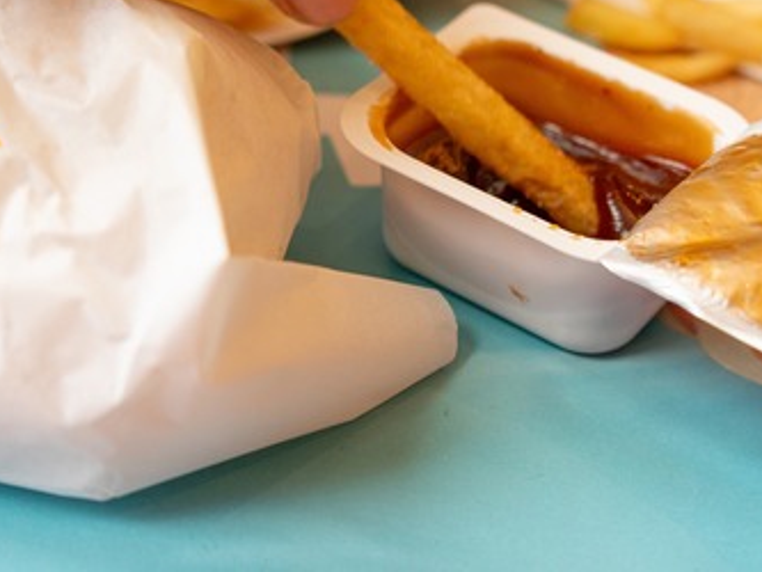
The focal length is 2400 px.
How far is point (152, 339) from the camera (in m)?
0.29
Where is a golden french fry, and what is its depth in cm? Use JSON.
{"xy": [470, 108], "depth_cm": 33.5}
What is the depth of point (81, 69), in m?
0.31
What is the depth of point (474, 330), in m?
0.34
